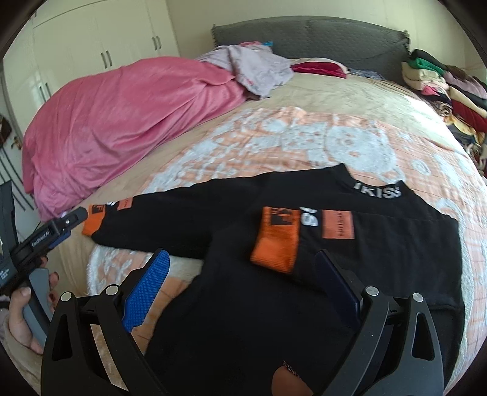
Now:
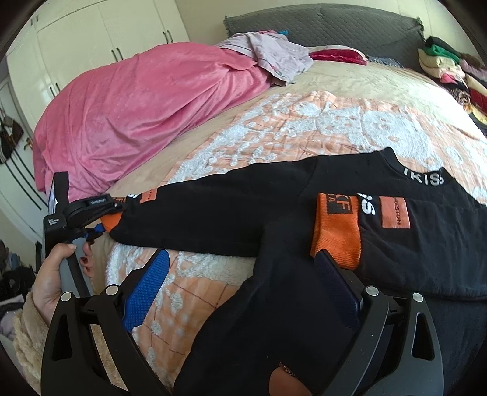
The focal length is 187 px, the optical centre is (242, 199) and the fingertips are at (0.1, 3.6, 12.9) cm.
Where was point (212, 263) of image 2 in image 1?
[173, 263]
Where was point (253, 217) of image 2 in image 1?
[206, 226]
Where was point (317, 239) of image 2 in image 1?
[256, 246]
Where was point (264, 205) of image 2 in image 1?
[217, 216]
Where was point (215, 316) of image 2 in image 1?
[171, 306]
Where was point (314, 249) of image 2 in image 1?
[253, 254]
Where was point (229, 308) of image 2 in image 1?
[181, 300]
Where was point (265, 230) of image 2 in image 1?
[213, 237]
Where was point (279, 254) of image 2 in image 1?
[223, 258]
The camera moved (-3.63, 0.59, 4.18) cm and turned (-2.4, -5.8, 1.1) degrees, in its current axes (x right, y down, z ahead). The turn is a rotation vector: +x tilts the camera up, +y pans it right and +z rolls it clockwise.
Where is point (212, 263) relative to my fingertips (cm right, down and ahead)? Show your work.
In image 1: (173, 263)
Lens distortion: too large to triangulate
Depth ≈ 20.9 cm
Right of the camera ≈ -3.5 cm
Down from the camera ≈ 7.4 cm
Offset = (right, down, depth) - fingertips = (-3.5, 7.4, 20.9) - (0.1, 3.6, 12.9) = (-3.6, 3.8, 8.0) cm
If I closed now, would that point be between the fingertips? no
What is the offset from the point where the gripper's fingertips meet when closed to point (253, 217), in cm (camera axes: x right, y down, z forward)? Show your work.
In image 1: (206, 226)
Lens distortion: small
Corrected for the turn = (206, 226) rotated by (2.4, 5.8, -1.1) degrees = (226, 218)
Disparity in x = 226 - 253 = -27 px
Pixels from centre = 226 - 242 = -16 px
Depth = (focal length × move right - pixels from centre × move ahead) / disparity = (187 × (-3.63) - (-16) × 4.18) / (-27) = (-678.81 - (-66.88)) / (-27) = -611.93 / (-27) = 22.7 cm
Right of the camera = (x - centre x) × depth / focal length = (253 - 242) × 22.7 / 187 = 1.3 cm
Down from the camera = (y - centre y) × depth / focal length = (217 - 199) × 22.7 / 187 = 2.2 cm
Offset = (right, down, depth) - fingertips = (1.3, 2.2, 22.7) - (0.1, 3.6, 12.9) = (1.2, -1.4, 9.8) cm
If I closed now, would that point be between the fingertips? no
